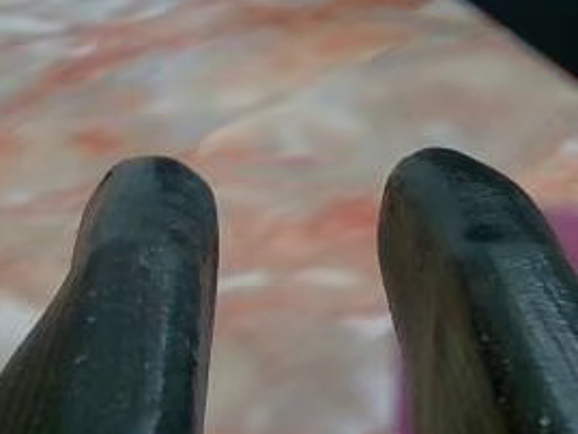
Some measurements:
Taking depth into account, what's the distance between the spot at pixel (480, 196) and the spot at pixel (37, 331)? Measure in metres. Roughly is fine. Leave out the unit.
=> 0.04
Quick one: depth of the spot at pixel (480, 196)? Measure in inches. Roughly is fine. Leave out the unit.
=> 3
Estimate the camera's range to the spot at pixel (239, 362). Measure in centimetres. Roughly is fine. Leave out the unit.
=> 29
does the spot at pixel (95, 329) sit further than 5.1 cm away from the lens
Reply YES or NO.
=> YES
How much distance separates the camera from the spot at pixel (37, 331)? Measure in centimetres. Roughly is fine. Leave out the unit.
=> 7
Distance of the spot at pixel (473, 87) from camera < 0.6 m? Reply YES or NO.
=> YES
